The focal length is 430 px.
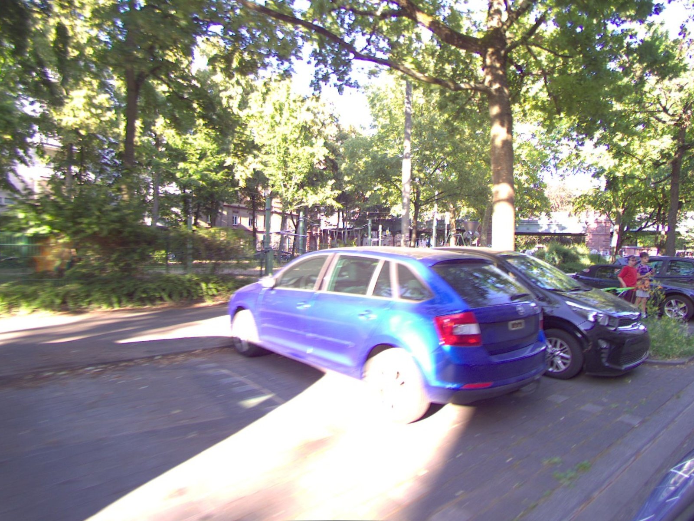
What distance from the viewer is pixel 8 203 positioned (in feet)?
24.0

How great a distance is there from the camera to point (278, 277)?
5132 millimetres

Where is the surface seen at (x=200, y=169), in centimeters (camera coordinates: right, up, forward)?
(-774, 460, 2246)

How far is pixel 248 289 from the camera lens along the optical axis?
562 centimetres

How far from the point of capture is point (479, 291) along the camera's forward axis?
362 centimetres

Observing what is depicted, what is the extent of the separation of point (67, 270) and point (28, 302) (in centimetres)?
98

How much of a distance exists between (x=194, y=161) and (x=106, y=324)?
55.0 ft

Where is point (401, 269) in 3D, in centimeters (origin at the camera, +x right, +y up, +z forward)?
(49, -7, 385)

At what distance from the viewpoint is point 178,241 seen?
30.4 ft

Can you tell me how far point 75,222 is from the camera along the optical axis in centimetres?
826

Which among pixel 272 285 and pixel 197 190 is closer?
pixel 272 285

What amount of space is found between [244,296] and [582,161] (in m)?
36.4

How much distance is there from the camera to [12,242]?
25.4 feet

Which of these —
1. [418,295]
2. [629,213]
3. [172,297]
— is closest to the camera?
[418,295]

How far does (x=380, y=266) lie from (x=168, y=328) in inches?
162

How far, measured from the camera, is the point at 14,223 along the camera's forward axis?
26.4 feet

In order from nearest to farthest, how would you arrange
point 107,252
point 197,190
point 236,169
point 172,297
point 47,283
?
point 47,283, point 107,252, point 172,297, point 197,190, point 236,169

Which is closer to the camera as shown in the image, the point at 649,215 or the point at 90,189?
the point at 90,189

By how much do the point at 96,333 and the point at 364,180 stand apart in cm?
1626

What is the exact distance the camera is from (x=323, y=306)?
14.3 ft

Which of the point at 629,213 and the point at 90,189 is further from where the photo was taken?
the point at 629,213

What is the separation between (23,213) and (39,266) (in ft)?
3.73

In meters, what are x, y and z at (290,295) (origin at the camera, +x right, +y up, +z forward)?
(-0.63, -0.38, 4.86)
